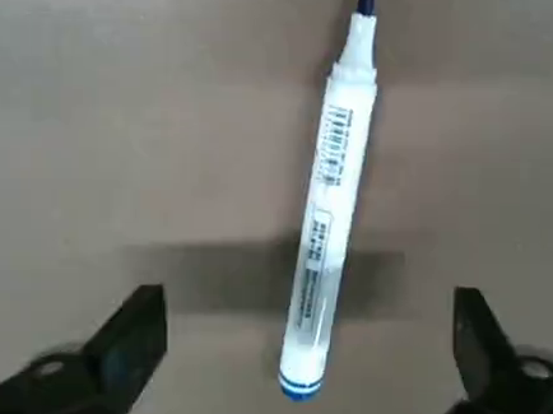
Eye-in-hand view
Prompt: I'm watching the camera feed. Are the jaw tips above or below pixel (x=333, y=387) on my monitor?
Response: The jaw tips appear above pixel (x=333, y=387) in the 2D image.

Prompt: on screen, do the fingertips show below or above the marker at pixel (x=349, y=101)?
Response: The fingertips appear below the marker at pixel (x=349, y=101) in the photo.

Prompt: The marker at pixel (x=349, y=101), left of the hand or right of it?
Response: I'd say right.

